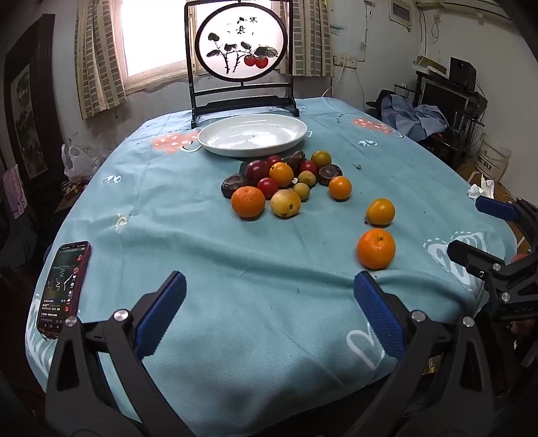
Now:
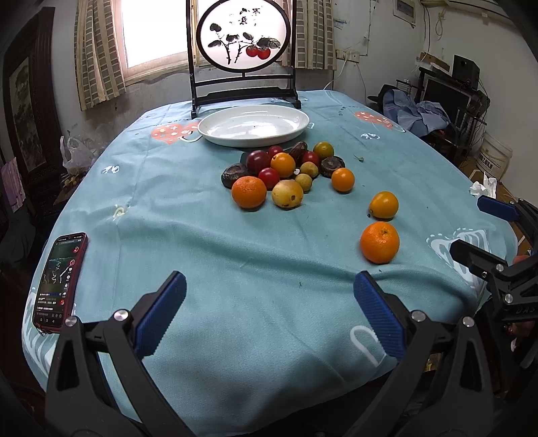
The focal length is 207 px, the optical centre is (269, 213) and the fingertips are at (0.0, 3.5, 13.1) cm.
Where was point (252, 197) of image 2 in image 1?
[251, 207]
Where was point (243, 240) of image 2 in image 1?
[242, 249]
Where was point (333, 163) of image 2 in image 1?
[331, 171]
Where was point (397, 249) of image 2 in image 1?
[393, 255]
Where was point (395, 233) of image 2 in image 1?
[391, 239]
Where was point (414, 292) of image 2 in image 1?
[411, 296]
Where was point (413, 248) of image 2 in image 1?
[410, 253]
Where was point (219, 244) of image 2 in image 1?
[219, 252]
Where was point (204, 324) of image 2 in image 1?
[205, 330]
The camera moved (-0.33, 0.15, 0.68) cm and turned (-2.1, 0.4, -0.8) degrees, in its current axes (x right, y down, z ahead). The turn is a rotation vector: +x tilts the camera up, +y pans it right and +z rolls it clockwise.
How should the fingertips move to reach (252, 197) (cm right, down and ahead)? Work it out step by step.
In image 1: (251, 207)
Lens distortion: small
With the camera's turn undone = (251, 207) rotated by (2.1, -0.4, 0.8) degrees = (250, 199)
Parallax in x = 250 - 252 = -2 px, too small to triangulate
Estimated depth ~ 25.5 cm
Right of the camera = (x - centre x) * depth / focal length = (252 - 269) * 25.5 / 207 = -2.1 cm
Down from the camera = (y - centre y) * depth / focal length = (197 - 213) * 25.5 / 207 = -2.0 cm
From the fingertips = (right, down, depth) - fingertips = (-2.1, -2.0, 25.5) - (0.0, 3.5, 13.1) = (-2.1, -5.5, 12.4) cm
Between the fingers? no
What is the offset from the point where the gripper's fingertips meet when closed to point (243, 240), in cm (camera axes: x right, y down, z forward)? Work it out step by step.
In image 1: (242, 249)
Lens distortion: small
With the camera's turn undone = (242, 249) rotated by (2.1, -0.4, 0.8) degrees = (240, 241)
Parallax in x = 240 - 243 = -3 px, too small to triangulate
Estimated depth ~ 21.8 cm
Right of the camera = (x - centre x) * depth / focal length = (243 - 269) * 21.8 / 207 = -2.7 cm
Down from the camera = (y - centre y) * depth / focal length = (240 - 213) * 21.8 / 207 = 2.8 cm
From the fingertips = (right, down, depth) - fingertips = (-2.7, 2.8, 21.8) - (0.0, 3.5, 13.1) = (-2.7, -0.7, 8.7) cm
Between the fingers? no
